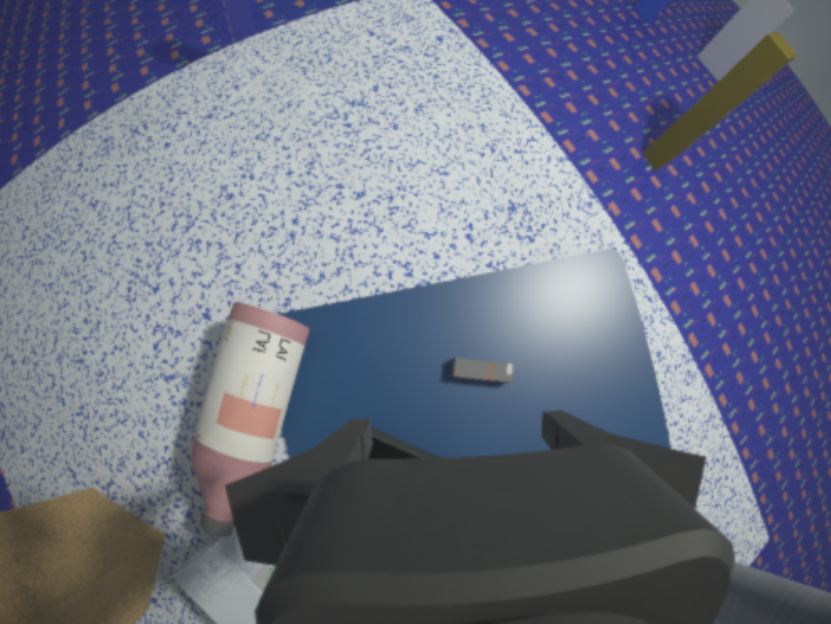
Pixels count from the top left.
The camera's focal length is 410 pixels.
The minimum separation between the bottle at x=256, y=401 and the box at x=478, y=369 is 0.132 metres.
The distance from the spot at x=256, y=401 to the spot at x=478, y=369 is 0.195 metres.
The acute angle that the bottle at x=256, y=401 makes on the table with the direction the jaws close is 74°.
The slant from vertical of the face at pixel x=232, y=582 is 90°.
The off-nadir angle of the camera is 13°.
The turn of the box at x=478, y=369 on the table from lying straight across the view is 7°.
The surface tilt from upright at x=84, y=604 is 0°.
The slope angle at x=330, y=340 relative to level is 0°.
